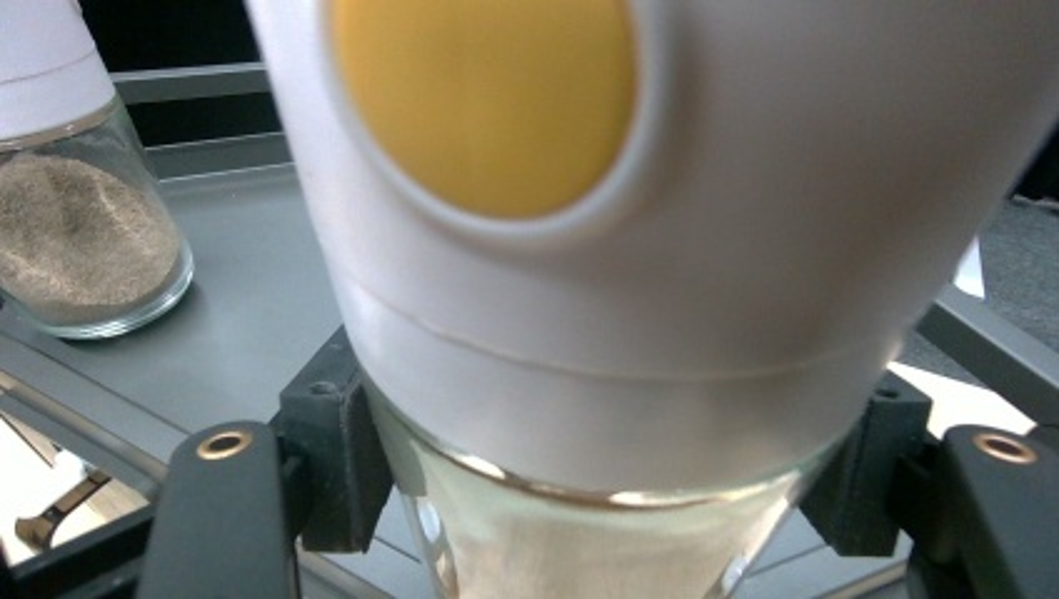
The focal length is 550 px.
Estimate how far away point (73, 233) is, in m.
0.195
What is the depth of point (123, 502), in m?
0.184
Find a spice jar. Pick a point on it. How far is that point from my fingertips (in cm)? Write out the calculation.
Where the fingertips would meet: pixel (571, 330), depth ~ 11.2 cm
Spice jar: pixel (93, 245), depth ~ 20.1 cm
Forward = object depth - fingertip depth = 20.1 - 11.2 = 8.9 cm
Right of the fingertips ~ -17.1 cm
Down from the fingertips ~ -2.6 cm
Distance = sqrt(forward**2 + right**2 + down**2) = sqrt(8.9**2 + (-17.1)**2 + (-2.6)**2) = 19.5 cm
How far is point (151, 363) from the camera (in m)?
0.208
